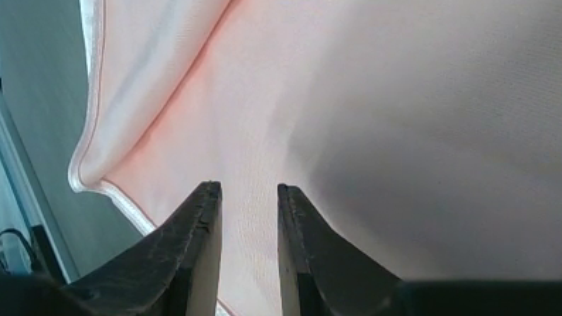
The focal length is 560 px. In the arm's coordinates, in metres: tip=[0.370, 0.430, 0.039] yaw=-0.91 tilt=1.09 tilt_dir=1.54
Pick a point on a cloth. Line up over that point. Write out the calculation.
Cloth: pixel (416, 7)
Going straight down, the gripper lands at: (295, 183)
Offset right in the image ≈ 0.041 m
Offset up in the image ≈ 0.051 m
Image right, in the arm's axes = (cos(yaw), sin(yaw)) = (cos(-0.91), sin(-0.91)) = (0.614, -0.790)
Image up, in the arm's axes = (-sin(yaw), cos(yaw)) = (0.790, 0.614)
Move = offset right · image right + offset up · image up = 0.041 · (0.614, -0.790) + 0.051 · (0.790, 0.614) = (0.065, -0.001) m
New position = tip + move = (0.370, 0.430) + (0.065, -0.001) = (0.435, 0.429) m
Length of the move = √(0.065² + (-0.001)²) = 0.065 m
Lined up before moving (within 0.02 m)? 0.065 ≥ 0.02, so no
